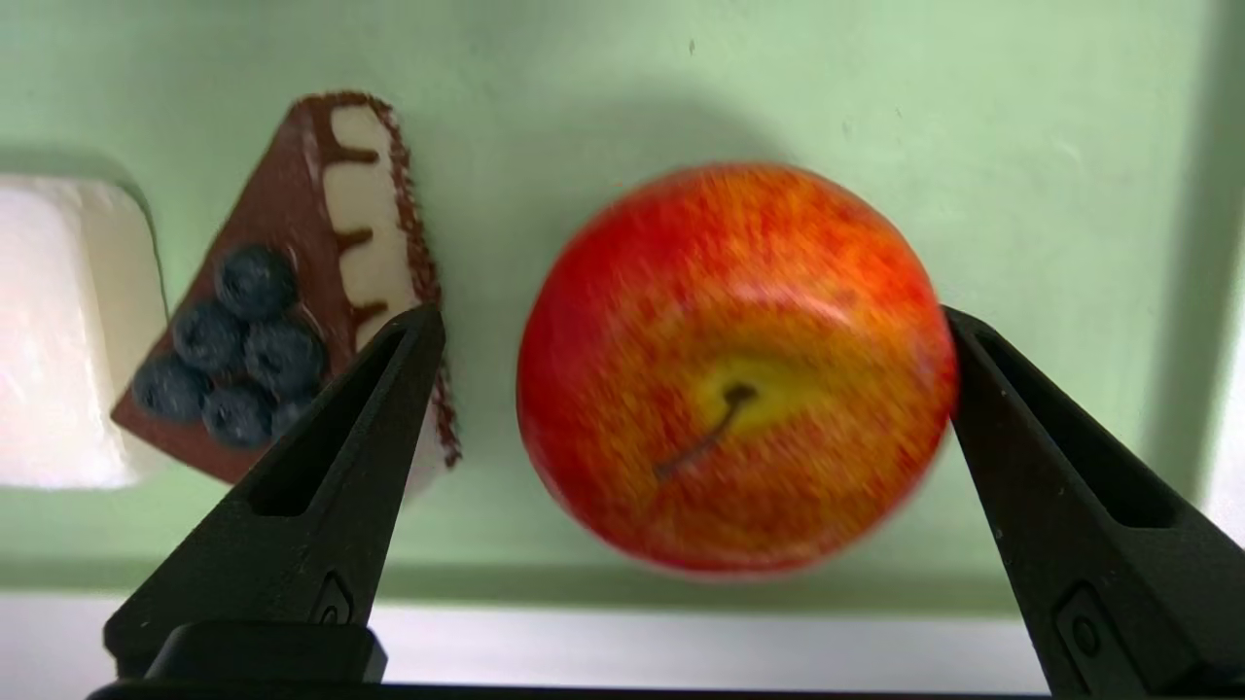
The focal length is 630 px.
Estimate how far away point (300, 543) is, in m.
0.069
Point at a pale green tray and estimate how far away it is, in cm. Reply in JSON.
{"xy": [1026, 122], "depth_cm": 14.1}
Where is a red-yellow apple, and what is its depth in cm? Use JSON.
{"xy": [736, 353], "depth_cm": 8.7}
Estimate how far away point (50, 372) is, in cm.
16.4
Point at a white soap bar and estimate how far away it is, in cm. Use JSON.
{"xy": [80, 270], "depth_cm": 15.7}
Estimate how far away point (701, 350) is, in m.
0.088
